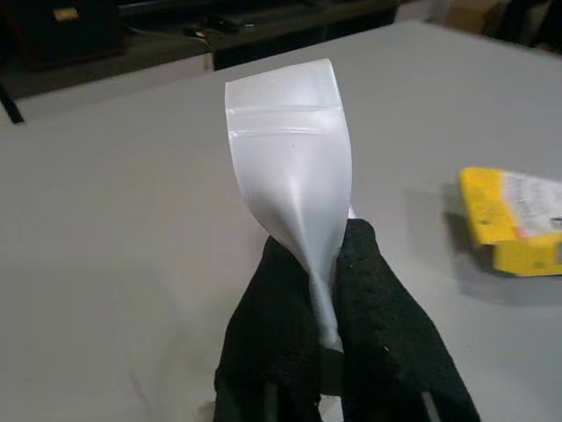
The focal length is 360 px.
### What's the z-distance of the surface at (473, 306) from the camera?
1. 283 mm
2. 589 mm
1

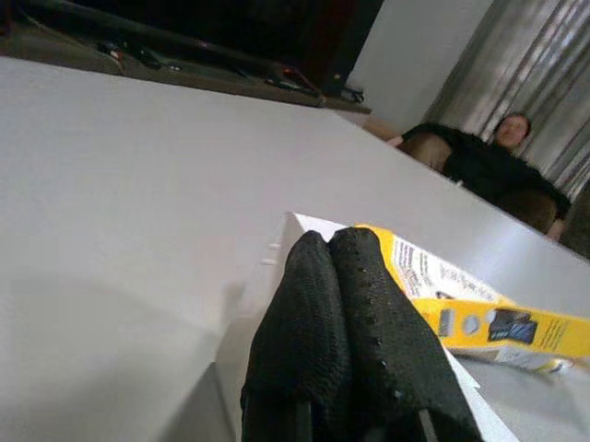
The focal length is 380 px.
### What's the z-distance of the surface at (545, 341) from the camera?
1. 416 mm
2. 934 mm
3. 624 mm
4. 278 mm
4

